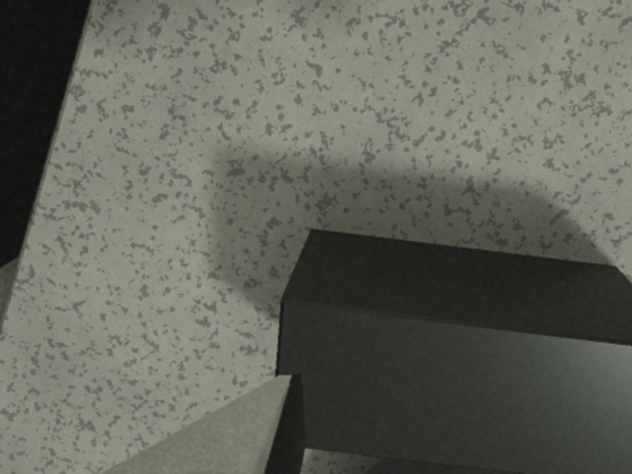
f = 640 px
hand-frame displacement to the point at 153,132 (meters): left: 0.104; up: 0.027; forward: 0.141
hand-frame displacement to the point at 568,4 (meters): right: 0.046; up: 0.072; forward: 0.140
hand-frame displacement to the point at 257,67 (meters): left: 0.064; up: 0.050; forward: 0.141
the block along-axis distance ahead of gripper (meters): 0.070
